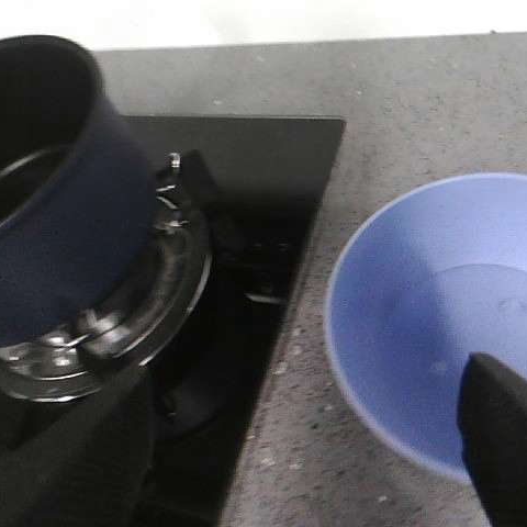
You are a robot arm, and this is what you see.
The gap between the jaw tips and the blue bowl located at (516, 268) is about two hundred sixteen millimetres.
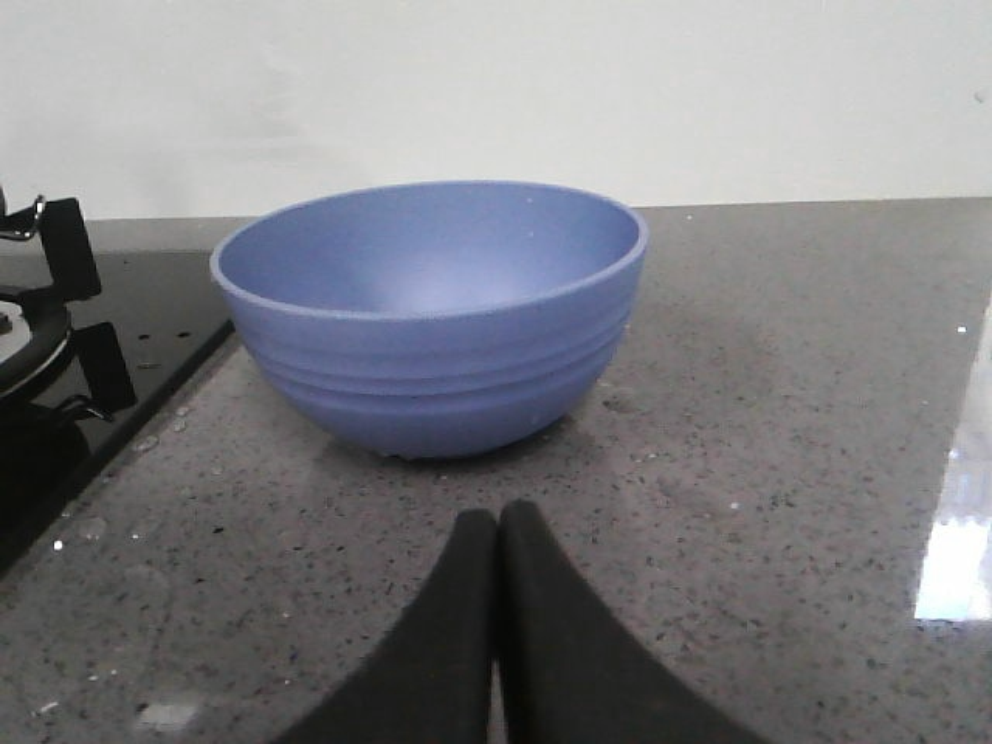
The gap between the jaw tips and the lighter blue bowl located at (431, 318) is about ninety-seven millimetres.
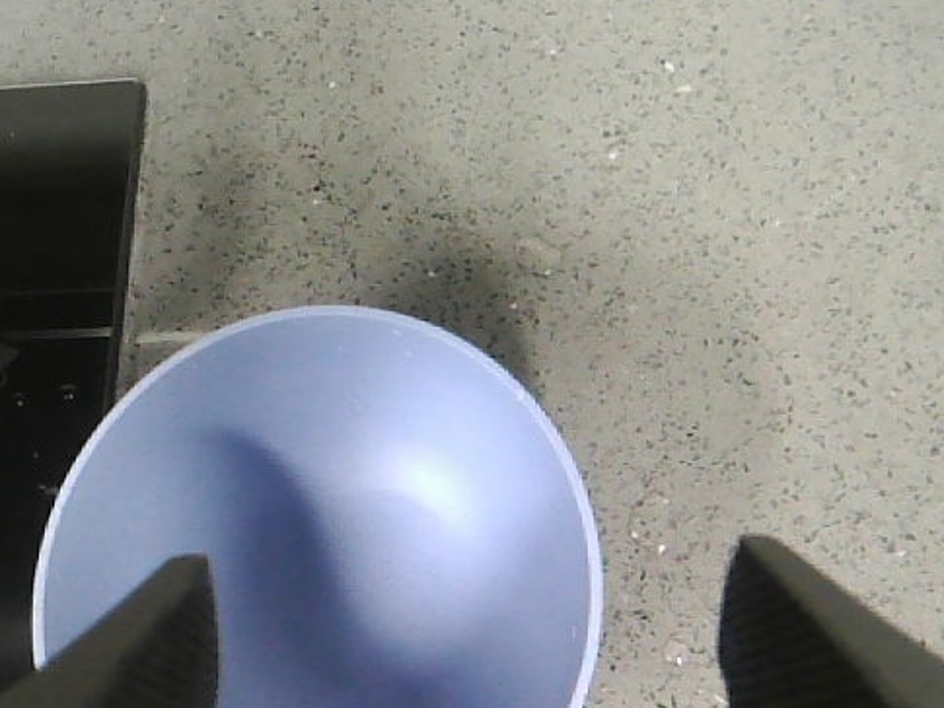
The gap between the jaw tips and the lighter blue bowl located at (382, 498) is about two hundred two millimetres.
